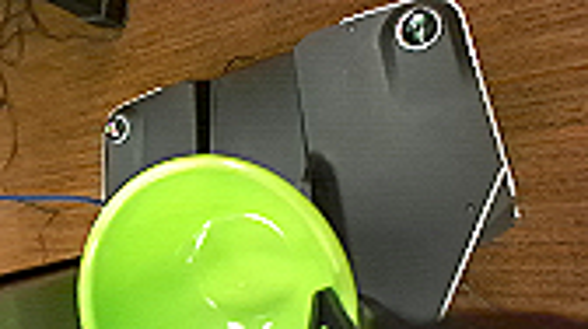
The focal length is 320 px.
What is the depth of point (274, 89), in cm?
53.1
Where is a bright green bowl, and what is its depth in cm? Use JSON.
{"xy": [211, 250], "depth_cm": 16.6}
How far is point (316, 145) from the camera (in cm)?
43.8
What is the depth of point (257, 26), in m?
0.699
